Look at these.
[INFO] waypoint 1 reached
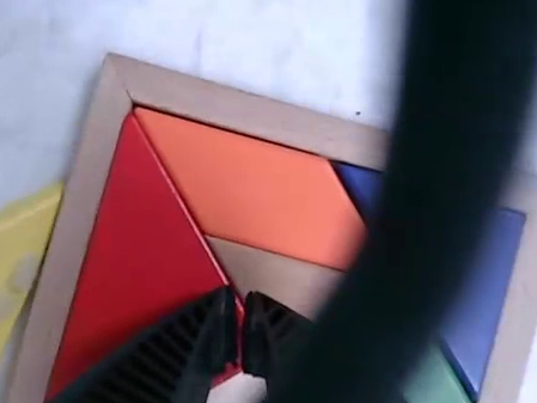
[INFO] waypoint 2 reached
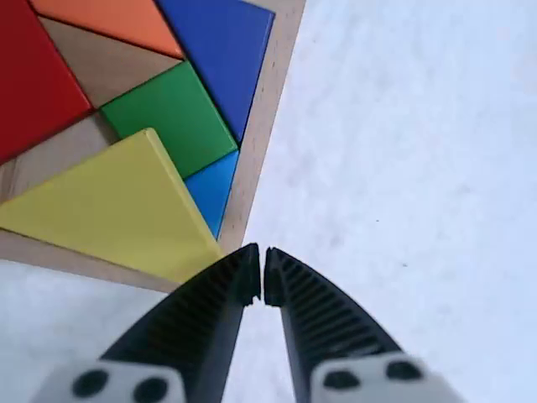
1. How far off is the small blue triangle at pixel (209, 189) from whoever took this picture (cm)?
14.1 centimeters
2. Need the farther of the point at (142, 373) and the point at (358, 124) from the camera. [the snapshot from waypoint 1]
the point at (358, 124)
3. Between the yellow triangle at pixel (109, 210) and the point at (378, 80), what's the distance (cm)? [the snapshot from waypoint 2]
11.1 centimeters
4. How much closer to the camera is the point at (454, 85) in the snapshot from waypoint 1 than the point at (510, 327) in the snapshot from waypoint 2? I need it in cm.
3.6 centimeters
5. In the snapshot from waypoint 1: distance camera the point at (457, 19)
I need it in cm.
14.4 centimeters
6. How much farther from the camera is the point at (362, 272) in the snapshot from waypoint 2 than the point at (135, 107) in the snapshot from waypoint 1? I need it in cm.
2.1 centimeters
